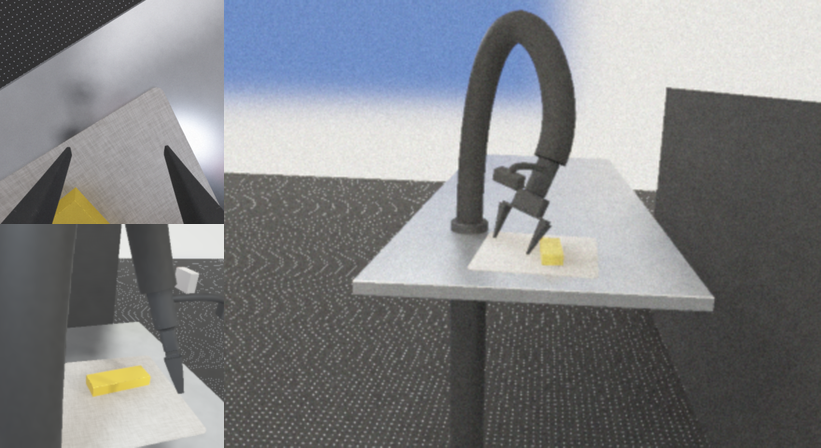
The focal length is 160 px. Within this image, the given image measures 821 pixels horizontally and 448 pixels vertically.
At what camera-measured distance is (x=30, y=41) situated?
778 millimetres

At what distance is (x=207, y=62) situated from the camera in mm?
189

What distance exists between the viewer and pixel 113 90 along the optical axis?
0.569 feet

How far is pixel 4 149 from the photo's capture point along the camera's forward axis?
0.533 feet

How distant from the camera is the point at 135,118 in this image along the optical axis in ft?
0.587

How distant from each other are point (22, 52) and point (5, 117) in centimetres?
75.3

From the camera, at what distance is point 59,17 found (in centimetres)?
78.5

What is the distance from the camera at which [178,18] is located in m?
0.176

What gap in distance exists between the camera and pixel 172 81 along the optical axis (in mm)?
184

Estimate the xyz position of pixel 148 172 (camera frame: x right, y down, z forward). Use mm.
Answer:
(44, 72, 190)

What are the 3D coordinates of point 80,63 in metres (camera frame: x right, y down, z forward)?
(-0.031, -0.049, 0.164)

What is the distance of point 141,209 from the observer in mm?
195

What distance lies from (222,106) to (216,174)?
0.301 feet

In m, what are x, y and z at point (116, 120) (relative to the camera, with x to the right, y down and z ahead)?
(0.006, 0.009, 0.176)
